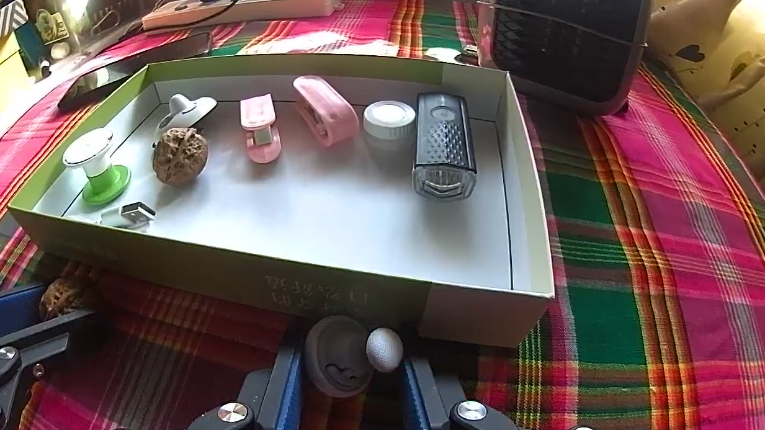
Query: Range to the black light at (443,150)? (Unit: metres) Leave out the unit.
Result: 0.159
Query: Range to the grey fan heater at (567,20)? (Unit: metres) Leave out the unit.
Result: 0.180
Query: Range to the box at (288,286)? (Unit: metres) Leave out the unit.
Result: 0.118
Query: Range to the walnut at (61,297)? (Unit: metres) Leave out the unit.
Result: 0.120
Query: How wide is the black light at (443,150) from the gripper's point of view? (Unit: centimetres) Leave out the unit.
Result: 2.5
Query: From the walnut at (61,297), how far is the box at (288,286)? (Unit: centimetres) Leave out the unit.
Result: 9.5
